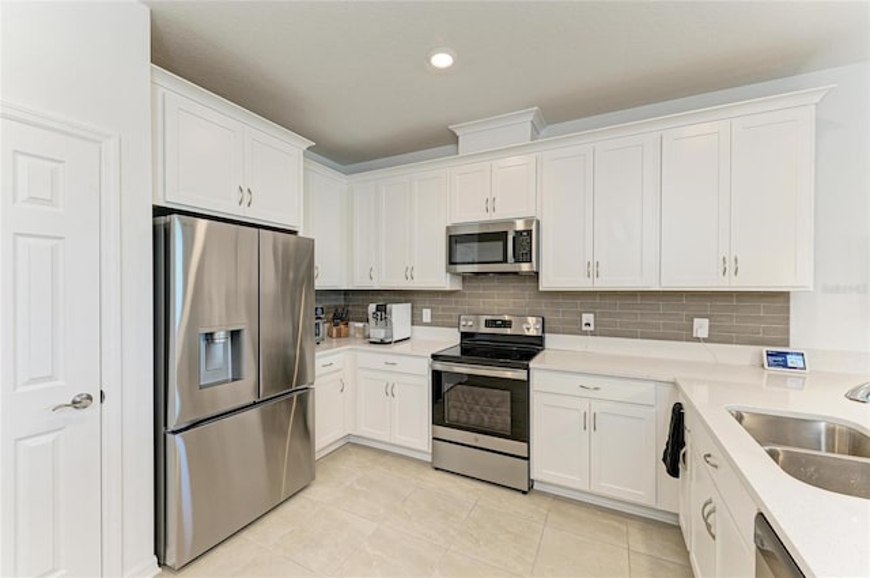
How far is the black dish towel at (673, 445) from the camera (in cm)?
191.8
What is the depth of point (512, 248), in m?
2.744
